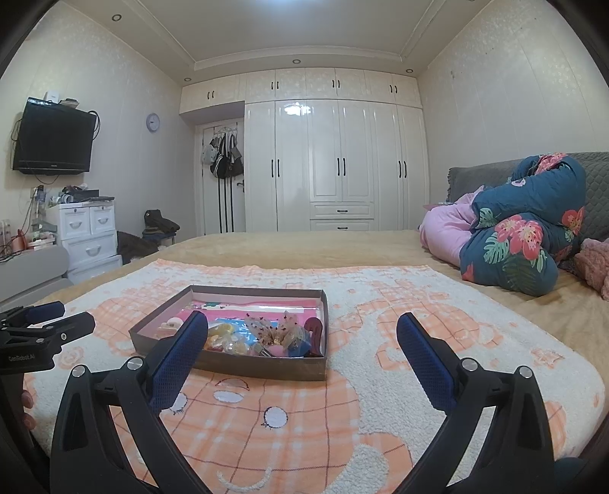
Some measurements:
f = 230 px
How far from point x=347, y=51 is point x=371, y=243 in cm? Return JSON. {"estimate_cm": 256.1}
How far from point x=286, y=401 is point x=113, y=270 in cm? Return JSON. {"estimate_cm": 87.4}
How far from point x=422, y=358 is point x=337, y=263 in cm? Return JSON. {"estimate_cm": 76.3}
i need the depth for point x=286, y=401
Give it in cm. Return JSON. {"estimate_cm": 22.1}
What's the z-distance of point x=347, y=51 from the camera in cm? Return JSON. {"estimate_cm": 207.5}
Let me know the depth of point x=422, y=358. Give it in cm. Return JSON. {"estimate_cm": 7.6}
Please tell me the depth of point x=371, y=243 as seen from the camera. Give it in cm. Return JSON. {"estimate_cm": 127.7}
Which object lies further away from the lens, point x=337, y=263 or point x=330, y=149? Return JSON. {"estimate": "point x=330, y=149"}
